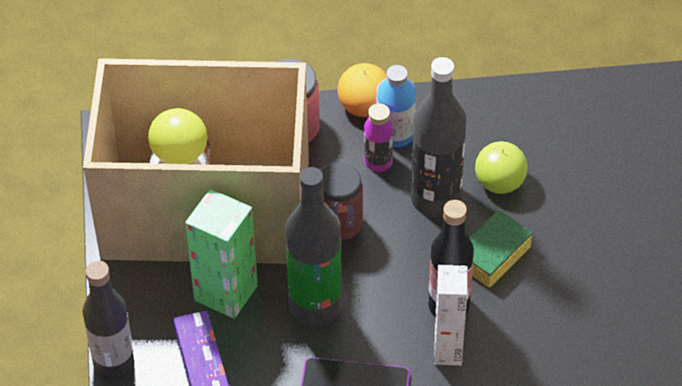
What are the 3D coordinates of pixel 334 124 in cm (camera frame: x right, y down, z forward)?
(-1.1, -10.7, 308.4)

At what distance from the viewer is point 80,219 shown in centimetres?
383.5

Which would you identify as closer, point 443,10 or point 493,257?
point 493,257

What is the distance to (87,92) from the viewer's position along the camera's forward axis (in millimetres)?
4031

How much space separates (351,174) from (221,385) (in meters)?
0.370

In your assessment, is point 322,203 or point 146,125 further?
point 146,125

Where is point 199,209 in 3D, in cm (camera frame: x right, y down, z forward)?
(-19.6, 2.3, 274.6)

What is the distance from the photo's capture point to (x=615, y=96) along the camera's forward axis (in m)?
3.114

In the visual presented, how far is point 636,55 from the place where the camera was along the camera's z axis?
408.0cm

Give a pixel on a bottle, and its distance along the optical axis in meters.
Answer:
(378, 139), 2.965 meters

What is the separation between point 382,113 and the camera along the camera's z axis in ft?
9.660

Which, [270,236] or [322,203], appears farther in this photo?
[270,236]

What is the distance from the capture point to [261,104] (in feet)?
9.621

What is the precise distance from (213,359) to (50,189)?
3.920 feet

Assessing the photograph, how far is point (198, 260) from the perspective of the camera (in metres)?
2.792

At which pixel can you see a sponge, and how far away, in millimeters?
(498, 247), 2894 millimeters

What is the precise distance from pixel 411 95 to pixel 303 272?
37.7 cm

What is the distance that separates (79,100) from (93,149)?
1.247 metres

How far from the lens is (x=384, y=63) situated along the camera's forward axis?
13.355 feet
